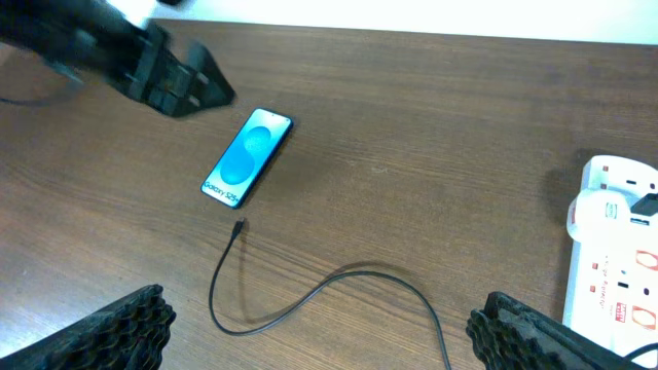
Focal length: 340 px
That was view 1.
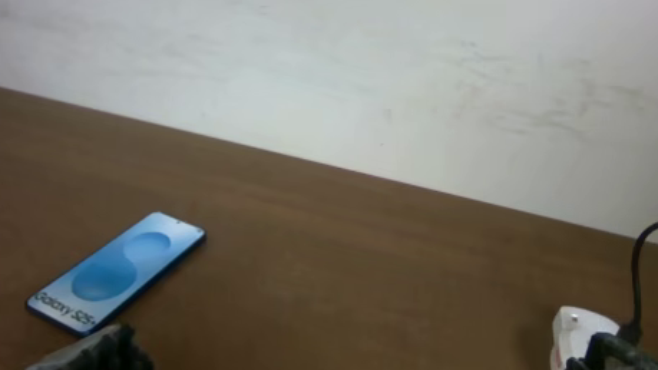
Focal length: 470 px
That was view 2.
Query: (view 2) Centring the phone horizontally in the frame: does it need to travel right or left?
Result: Right.
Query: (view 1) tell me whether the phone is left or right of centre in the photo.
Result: Left.
